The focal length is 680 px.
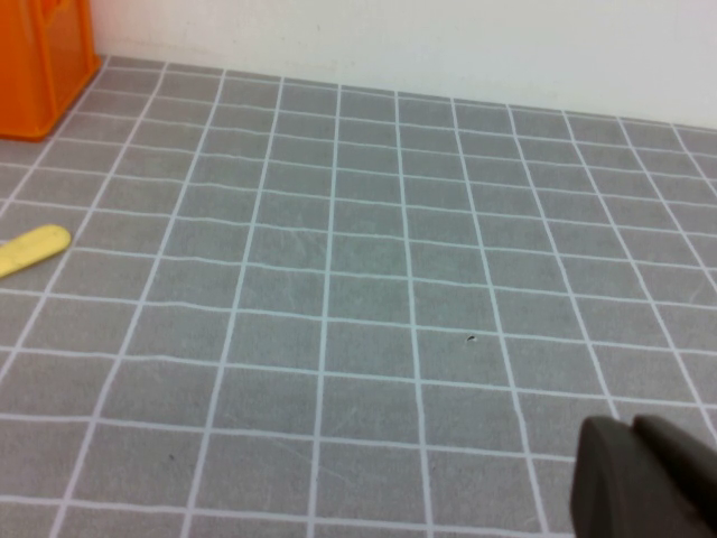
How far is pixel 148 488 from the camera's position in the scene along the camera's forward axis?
303 millimetres

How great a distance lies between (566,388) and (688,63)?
409 millimetres

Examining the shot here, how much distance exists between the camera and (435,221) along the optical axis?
1.606 ft

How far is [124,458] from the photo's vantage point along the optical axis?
312 millimetres

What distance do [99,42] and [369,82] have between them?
0.812 ft

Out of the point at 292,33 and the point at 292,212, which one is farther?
the point at 292,33

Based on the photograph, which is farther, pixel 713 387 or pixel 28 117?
pixel 28 117

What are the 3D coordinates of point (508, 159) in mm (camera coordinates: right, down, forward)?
(128, -104, 574)

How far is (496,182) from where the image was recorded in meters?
0.543

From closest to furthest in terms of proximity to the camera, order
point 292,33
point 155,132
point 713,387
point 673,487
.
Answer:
point 673,487 → point 713,387 → point 155,132 → point 292,33

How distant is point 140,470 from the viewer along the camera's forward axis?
1.014 ft

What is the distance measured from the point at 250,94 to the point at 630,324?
14.62 inches

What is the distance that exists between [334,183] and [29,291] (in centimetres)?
22.5

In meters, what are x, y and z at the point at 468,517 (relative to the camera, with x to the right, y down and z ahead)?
(0.051, 0.107, 0.312)

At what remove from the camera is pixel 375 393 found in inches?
14.12

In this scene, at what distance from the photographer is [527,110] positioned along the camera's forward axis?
2.131ft

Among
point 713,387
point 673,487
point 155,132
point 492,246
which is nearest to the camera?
point 673,487

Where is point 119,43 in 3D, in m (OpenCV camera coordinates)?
(-0.214, -0.218, 0.620)

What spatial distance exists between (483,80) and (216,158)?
275 millimetres

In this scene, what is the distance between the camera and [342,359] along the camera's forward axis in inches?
14.73

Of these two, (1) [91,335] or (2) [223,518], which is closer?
(2) [223,518]

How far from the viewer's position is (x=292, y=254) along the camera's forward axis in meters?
0.439

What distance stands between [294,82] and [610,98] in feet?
0.985
